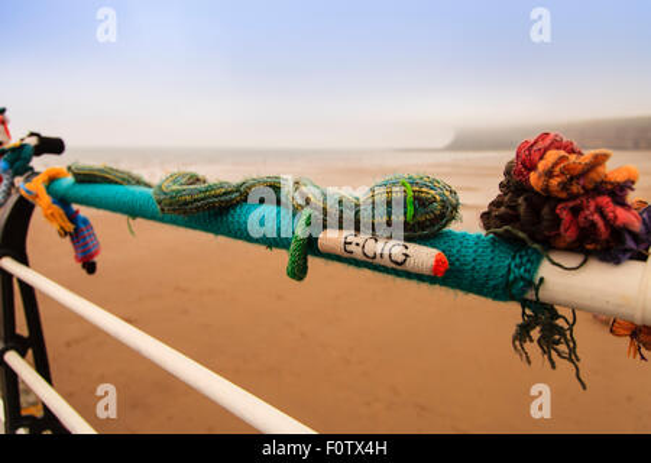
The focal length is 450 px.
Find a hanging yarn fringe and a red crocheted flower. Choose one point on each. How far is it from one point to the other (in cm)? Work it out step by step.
Hanging yarn fringe: at (547, 333), depth ≈ 58.6 cm
Red crocheted flower: at (593, 222), depth ≈ 50.0 cm
Difference in the image plane ≈ 14.4 cm
Depth difference = 58.6 - 50.0 = 8.6 cm
Distance = sqrt(difference in the image plane^2 + depth difference^2) = sqrt(14.4^2 + 8.6^2) = 16.8 cm
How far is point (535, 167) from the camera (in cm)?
53.6
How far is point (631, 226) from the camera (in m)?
0.49
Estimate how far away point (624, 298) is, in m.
0.48
